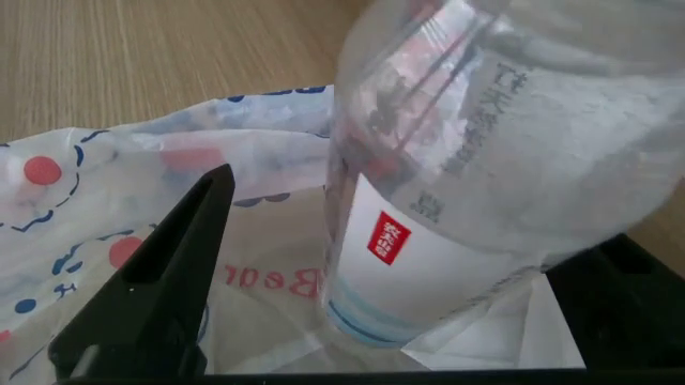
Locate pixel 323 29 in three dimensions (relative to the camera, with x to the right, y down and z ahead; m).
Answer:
(-0.016, -0.140, 0.298)

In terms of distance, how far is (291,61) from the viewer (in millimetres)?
274

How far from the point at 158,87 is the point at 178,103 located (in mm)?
23

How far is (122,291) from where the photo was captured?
0.233 ft

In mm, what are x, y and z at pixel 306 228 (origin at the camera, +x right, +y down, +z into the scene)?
(-19, 19, 189)

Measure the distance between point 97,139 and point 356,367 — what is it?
0.497 feet

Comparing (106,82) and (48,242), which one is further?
(106,82)

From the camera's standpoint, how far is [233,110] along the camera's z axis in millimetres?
144

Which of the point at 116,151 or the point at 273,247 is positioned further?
the point at 273,247

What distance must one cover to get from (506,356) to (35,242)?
0.661 feet

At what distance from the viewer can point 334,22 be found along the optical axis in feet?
0.997

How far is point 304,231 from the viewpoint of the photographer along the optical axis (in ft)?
0.619

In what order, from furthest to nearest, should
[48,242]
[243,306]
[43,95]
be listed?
1. [43,95]
2. [243,306]
3. [48,242]

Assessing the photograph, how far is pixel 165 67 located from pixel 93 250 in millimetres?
158

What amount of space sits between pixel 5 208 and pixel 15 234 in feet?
0.039

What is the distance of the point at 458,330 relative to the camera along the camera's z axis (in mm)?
165

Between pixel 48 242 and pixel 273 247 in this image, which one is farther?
pixel 273 247

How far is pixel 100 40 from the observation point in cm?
27.4

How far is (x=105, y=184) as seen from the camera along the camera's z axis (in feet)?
0.480

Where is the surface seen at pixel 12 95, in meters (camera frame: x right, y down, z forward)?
(-0.229, -0.067, 0.238)

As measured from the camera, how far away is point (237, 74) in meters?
0.262

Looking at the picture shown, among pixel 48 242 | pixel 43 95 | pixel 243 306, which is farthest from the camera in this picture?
pixel 43 95
